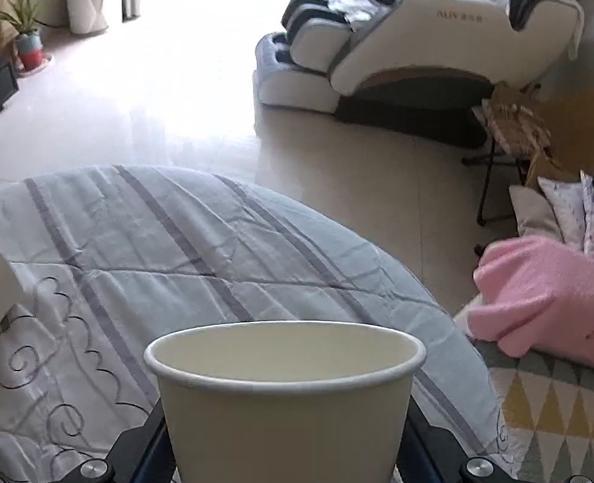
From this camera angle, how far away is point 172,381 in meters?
0.071

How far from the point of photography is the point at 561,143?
1332 mm

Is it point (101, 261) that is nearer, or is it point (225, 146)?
point (101, 261)

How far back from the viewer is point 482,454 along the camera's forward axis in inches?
7.29

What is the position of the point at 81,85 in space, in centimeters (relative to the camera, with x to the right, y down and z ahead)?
(-103.0, -80.7, 150.5)

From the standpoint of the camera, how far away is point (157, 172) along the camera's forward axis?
266 millimetres

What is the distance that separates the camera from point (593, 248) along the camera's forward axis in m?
0.793

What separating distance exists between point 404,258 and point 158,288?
3.597 feet

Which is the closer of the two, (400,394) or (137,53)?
(400,394)

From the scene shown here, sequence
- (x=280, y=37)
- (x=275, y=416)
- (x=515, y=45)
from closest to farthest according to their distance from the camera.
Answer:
1. (x=275, y=416)
2. (x=515, y=45)
3. (x=280, y=37)

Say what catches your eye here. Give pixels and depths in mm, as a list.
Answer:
- white paper cup [285, 462]: 62 mm
- pink blanket [578, 304]: 519 mm
- striped grey-white cloth [183, 236]: 234 mm

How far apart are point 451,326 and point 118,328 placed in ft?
0.711

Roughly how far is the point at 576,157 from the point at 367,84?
0.941 m

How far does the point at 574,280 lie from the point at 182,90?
163.5 cm

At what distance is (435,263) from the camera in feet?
4.034

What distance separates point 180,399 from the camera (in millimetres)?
70

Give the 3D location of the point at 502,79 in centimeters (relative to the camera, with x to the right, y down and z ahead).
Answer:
(91.2, -75.6, 139.0)

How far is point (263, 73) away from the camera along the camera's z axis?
4.951 ft
